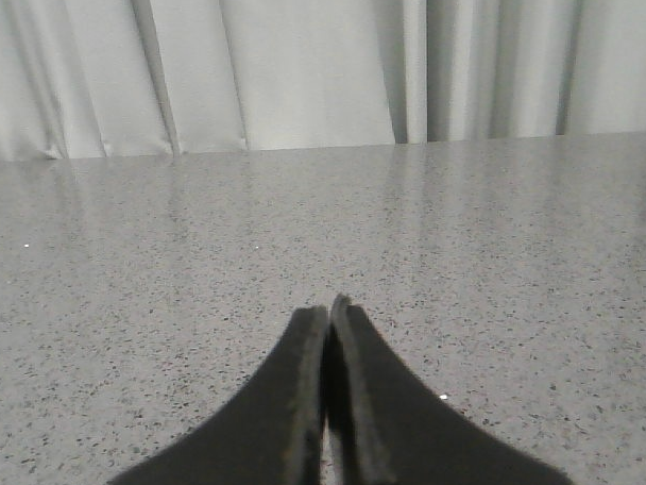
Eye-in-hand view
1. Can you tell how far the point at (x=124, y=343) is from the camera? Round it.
Roughly 29 centimeters.
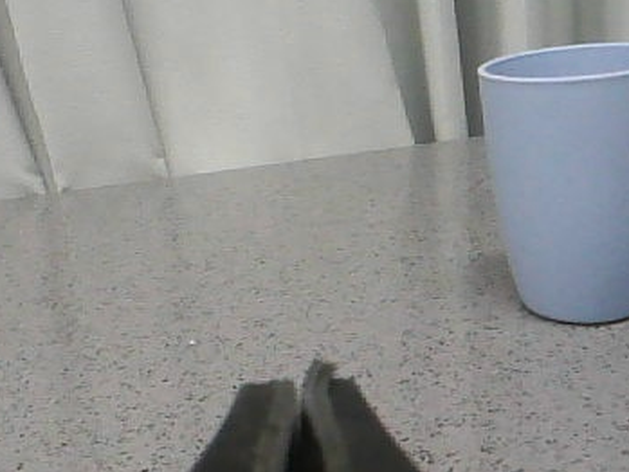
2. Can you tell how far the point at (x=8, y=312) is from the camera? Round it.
Roughly 46 centimeters.
